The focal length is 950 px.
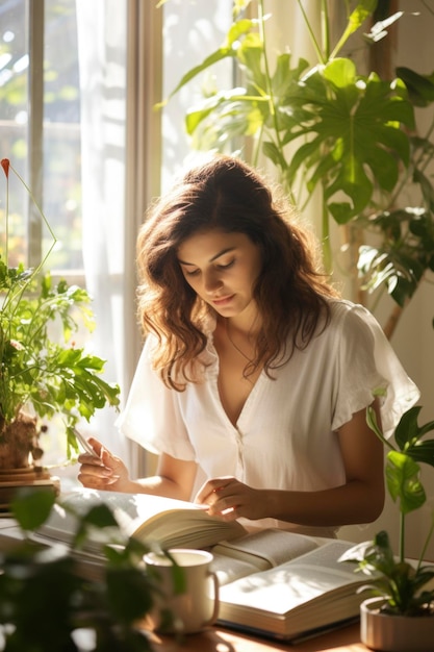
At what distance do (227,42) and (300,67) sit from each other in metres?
0.23

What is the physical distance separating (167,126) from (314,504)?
1.47 metres

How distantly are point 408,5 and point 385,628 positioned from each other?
8.31ft

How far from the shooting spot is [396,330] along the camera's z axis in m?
3.27

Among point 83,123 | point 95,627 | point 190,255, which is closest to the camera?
point 95,627

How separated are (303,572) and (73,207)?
1.61m

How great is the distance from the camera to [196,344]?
212 centimetres

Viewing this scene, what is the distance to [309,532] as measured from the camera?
186cm

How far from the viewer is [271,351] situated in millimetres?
2033

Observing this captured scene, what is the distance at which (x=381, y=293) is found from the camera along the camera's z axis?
2934 mm

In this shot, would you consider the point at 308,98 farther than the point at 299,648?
Yes

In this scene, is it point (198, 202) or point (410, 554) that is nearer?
point (198, 202)

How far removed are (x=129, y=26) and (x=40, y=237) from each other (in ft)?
2.19

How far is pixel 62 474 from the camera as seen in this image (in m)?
2.66

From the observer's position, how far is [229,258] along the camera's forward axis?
1.92 metres

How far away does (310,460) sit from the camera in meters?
1.99

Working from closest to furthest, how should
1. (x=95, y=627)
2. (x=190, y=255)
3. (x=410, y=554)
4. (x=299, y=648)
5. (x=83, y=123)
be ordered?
(x=95, y=627)
(x=299, y=648)
(x=190, y=255)
(x=83, y=123)
(x=410, y=554)

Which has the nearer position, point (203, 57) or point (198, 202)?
point (198, 202)

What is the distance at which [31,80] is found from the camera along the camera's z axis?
256 centimetres

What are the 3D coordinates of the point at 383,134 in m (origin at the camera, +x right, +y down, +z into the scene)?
(0.46, -0.53, 2.62)

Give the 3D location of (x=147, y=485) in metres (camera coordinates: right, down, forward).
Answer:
(-0.15, 0.34, 2.02)

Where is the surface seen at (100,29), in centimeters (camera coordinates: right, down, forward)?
(-32, -81, 262)

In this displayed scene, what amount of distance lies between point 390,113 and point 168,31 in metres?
0.73
